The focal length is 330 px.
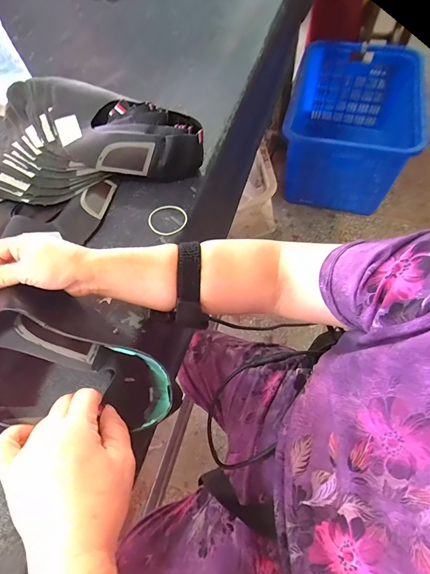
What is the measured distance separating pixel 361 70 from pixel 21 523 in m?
1.519

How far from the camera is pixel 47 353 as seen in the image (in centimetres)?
28.6

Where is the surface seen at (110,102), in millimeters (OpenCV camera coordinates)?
(-151, -267, 472)

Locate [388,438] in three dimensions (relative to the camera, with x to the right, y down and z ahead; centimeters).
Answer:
(11.6, 10.1, 21.8)

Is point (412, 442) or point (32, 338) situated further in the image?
point (32, 338)

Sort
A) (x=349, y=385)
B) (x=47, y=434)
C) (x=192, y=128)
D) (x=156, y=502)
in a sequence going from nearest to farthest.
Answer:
1. (x=47, y=434)
2. (x=349, y=385)
3. (x=192, y=128)
4. (x=156, y=502)

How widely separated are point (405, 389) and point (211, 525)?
1.099 feet

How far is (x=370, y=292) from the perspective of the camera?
0.232 meters

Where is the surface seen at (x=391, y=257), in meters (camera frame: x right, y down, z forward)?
(0.123, -0.021, 0.226)

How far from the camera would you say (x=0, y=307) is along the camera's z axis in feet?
0.971

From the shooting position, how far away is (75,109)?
47.6 cm

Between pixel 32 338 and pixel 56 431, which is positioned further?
pixel 32 338

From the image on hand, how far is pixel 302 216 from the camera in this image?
1306 mm

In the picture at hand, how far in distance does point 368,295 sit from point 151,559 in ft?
1.483

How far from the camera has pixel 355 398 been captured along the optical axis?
0.239 meters

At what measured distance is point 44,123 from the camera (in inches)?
18.66

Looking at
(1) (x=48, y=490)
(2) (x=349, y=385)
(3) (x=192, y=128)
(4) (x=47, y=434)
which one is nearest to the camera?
(1) (x=48, y=490)

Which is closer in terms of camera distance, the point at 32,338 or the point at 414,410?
the point at 414,410

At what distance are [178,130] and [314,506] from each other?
0.429 m

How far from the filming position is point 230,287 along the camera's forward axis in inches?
11.86

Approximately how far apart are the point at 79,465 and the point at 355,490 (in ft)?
0.583

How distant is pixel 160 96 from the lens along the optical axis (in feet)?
1.952

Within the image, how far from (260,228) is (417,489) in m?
0.908
